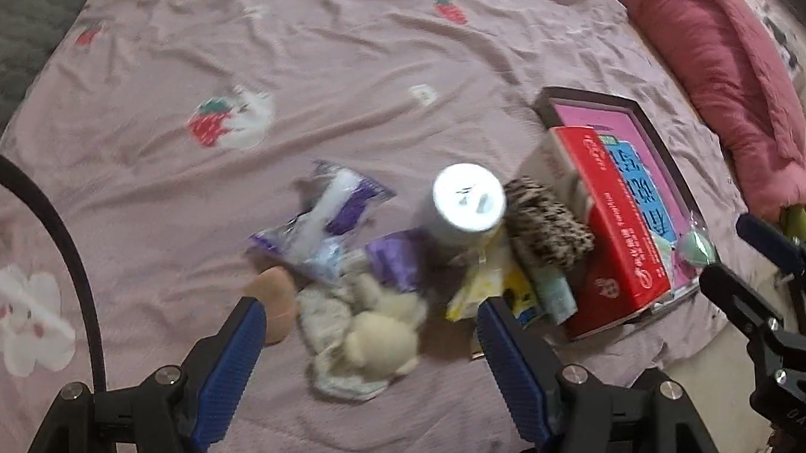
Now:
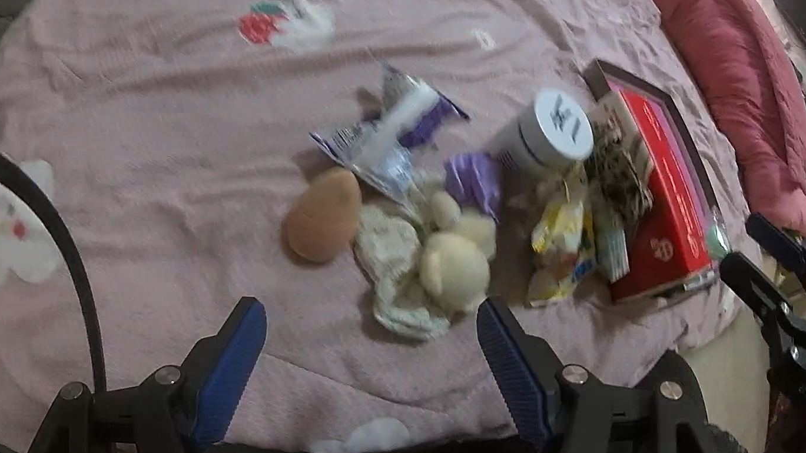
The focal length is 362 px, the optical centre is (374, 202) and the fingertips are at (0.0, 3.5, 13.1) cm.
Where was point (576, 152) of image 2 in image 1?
[482, 224]
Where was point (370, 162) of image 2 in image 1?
[302, 254]
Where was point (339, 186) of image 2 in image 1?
[269, 284]
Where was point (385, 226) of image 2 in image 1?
[322, 306]
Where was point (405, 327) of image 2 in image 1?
[344, 392]
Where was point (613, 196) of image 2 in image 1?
[539, 251]
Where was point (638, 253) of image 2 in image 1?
[586, 293]
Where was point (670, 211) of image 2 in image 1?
[614, 248]
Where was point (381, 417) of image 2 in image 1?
out of view
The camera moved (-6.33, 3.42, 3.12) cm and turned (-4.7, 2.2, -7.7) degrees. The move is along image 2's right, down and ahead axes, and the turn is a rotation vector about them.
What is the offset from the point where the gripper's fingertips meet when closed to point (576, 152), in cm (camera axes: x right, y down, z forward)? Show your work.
In image 1: (482, 224)
Lens distortion: too large to triangulate
Depth ≈ 19.0 cm
Right of the camera ≈ 12.0 cm
Down from the camera ≈ -3.0 cm
From the fingertips = (right, down, depth) - fingertips = (12.0, -3.0, 19.0) - (0.0, 3.5, 13.1) = (12.0, -6.5, 5.9) cm
Between the fingers? no
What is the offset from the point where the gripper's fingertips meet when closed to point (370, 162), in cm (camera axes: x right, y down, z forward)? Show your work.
In image 1: (302, 254)
Lens distortion: small
Without the rotation = (302, 254) rotated by (4.7, -2.2, 7.7) degrees = (284, 213)
Parallax in x = 284 - 370 = -86 px
Pixels from centre = 284 - 374 = -90 px
Depth = (focal length · move right - pixels from centre · move ahead) / parallax = (362 · (-6.33) - (-90) · 3.12) / (-86) = (-2291.46 - (-280.8)) / (-86) = -2010.66 / (-86) = 23.4 cm
Right of the camera = (x - centre x) · depth / focal length = (370 - 374) · 23.4 / 362 = -0.3 cm
Down from the camera = (y - centre y) · depth / focal length = (162 - 202) · 23.4 / 362 = -2.6 cm
From the fingertips = (right, down, depth) - fingertips = (-0.3, -2.6, 23.4) - (0.0, 3.5, 13.1) = (-0.3, -6.1, 10.3) cm
Between the fingers? no
